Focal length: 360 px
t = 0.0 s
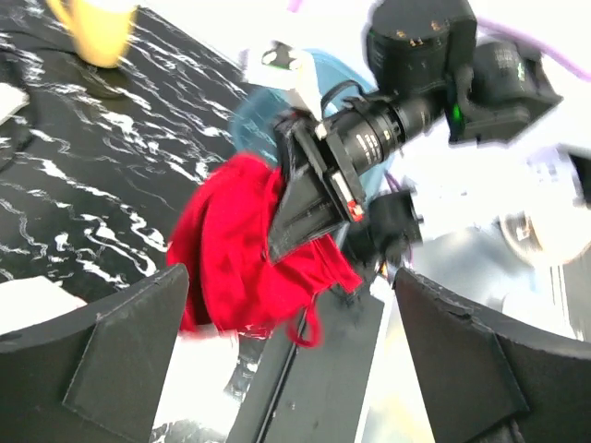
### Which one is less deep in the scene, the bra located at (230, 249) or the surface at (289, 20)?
bra located at (230, 249)

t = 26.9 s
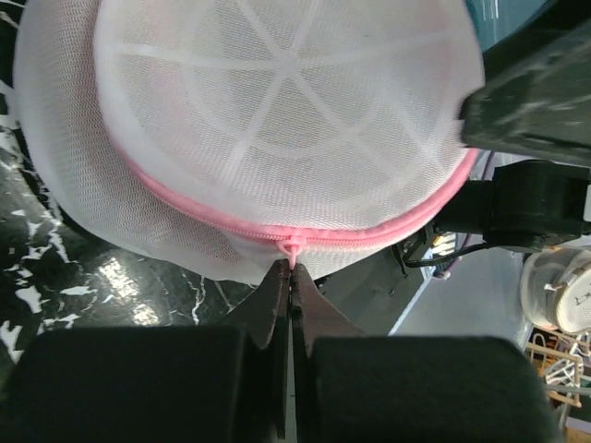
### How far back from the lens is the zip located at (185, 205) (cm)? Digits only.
12.9

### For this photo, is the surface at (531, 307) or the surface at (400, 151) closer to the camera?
surface at (400, 151)

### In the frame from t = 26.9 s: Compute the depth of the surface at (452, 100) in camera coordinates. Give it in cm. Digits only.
14.9

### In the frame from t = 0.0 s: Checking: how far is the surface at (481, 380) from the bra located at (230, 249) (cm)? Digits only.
20.7

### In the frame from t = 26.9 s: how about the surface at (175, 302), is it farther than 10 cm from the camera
Yep.

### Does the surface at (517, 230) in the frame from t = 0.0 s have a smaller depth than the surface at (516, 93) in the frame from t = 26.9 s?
Nope.

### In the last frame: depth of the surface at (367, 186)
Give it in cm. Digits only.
13.8

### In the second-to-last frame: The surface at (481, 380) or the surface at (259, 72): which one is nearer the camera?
surface at (481, 380)

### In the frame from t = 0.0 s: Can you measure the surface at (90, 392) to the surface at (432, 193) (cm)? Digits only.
48.3

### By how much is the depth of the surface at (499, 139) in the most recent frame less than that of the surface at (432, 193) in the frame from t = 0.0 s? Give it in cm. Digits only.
40.9

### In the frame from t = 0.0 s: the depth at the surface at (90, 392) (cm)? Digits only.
8.1

